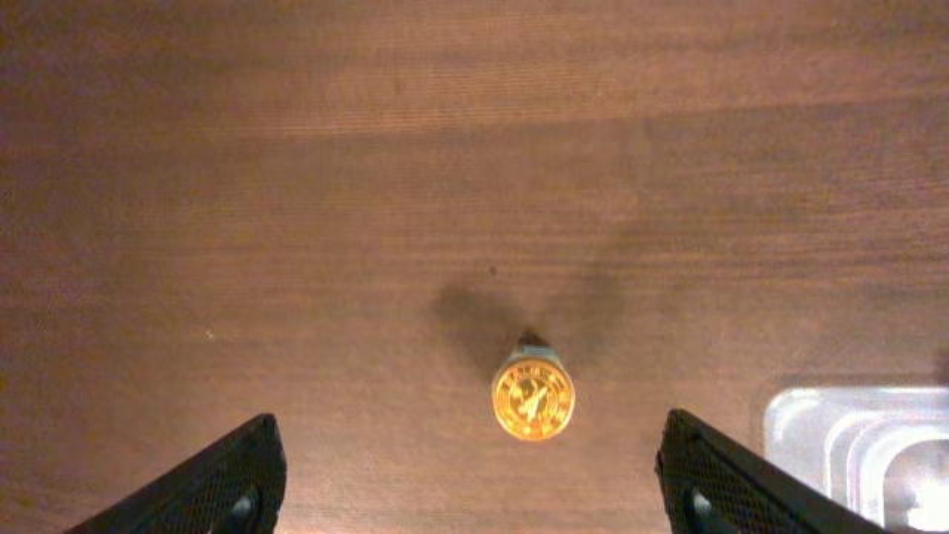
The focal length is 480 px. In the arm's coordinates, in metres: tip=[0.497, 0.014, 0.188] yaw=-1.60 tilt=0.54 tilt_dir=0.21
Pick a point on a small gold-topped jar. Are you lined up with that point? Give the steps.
Small gold-topped jar: pixel (536, 404)
Spot straight below the gripper: (516, 354)
Offset right in the image ≈ 0.010 m
Offset up in the image ≈ -0.022 m
Image right, in the arm's axes = (cos(yaw), sin(yaw)) = (cos(-1.60), sin(-1.60)) = (-0.029, -1.000)
Image up, in the arm's axes = (-sin(yaw), cos(yaw)) = (1.000, -0.029)
Move = offset right * image right + offset up * image up = 0.010 * (-0.029, -1.000) + (-0.022) * (1.000, -0.029) = (-0.022, -0.009) m
Goal = tip + move = (0.497, 0.014) + (-0.022, -0.009) = (0.475, 0.005) m
Distance to move = sqrt((-0.022)^2 + (-0.009)^2) = 0.024 m
Lined up (within 0.02 m)? 0.024 >= 0.02, so no
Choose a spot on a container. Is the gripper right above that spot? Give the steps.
Container: pixel (853, 438)
Spot straight below the gripper: (516, 354)
Offset right in the image ≈ 0.180 m
Offset up in the image ≈ -0.047 m
Image right, in the arm's axes = (cos(yaw), sin(yaw)) = (cos(-1.60), sin(-1.60)) = (-0.029, -1.000)
Image up, in the arm's axes = (-sin(yaw), cos(yaw)) = (1.000, -0.029)
Move = offset right * image right + offset up * image up = 0.180 * (-0.029, -1.000) + (-0.047) * (1.000, -0.029) = (-0.052, -0.179) m
Goal = tip + move = (0.497, 0.014) + (-0.052, -0.179) = (0.445, -0.165) m
Distance to move = sqrt((-0.052)^2 + (-0.179)^2) = 0.186 m
Lined up (within 0.02 m)? 0.186 >= 0.02, so no
